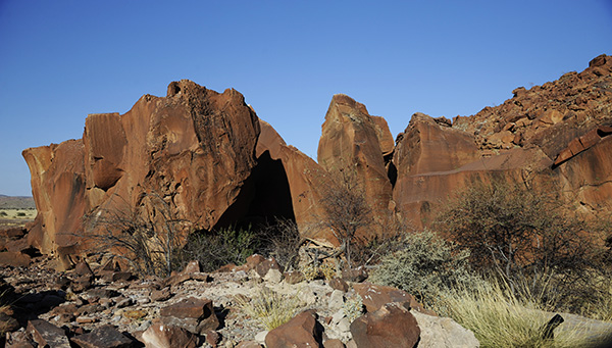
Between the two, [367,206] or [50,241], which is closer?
[367,206]

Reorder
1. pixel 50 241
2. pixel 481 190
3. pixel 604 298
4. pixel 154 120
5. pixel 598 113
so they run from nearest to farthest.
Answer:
pixel 604 298
pixel 481 190
pixel 154 120
pixel 598 113
pixel 50 241

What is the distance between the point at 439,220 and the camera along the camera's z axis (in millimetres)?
10016

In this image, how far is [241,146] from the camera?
11930 millimetres

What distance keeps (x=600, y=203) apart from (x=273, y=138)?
36.0ft

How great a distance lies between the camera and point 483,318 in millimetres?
5309

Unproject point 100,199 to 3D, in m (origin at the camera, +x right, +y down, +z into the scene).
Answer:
(-6.65, 0.83, 12.67)

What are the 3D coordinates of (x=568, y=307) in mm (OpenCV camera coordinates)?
(4542, 2311, 6770)

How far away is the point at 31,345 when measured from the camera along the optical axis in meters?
4.22

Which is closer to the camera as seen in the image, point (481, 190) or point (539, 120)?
point (481, 190)

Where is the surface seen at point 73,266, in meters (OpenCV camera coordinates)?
(-6.97, 2.79, 11.77)

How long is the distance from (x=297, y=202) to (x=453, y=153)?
7.04 m

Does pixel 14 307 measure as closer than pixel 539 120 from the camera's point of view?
Yes

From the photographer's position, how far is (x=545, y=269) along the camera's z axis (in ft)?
25.6

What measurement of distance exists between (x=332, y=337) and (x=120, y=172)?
9.59 m

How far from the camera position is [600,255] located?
8.19m

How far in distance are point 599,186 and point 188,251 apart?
11.3m

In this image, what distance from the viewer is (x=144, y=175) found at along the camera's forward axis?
1080cm

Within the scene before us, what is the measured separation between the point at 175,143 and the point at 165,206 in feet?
6.16

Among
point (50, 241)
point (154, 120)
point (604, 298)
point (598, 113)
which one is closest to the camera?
point (604, 298)

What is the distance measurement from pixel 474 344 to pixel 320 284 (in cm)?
288

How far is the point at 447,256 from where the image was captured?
7531 mm

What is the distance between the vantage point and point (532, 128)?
1672cm
